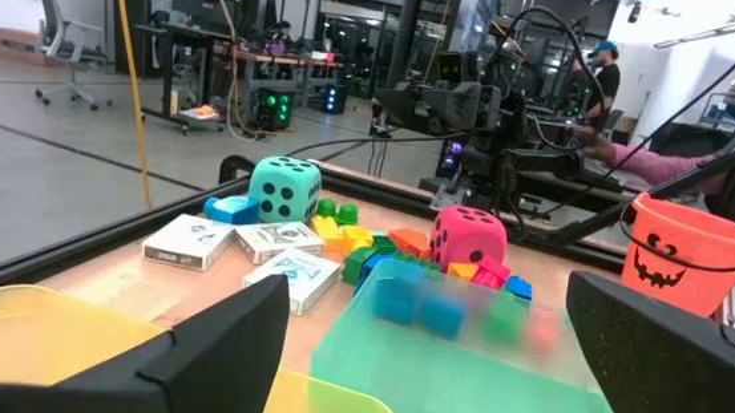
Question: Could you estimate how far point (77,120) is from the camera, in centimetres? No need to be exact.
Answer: 384 centimetres

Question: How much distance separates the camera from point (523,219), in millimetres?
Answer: 727 millimetres

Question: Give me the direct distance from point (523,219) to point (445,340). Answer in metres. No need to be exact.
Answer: 0.38 metres

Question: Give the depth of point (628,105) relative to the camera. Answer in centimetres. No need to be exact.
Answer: 455 centimetres

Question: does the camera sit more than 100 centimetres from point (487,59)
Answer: no

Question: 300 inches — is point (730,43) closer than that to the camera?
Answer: yes

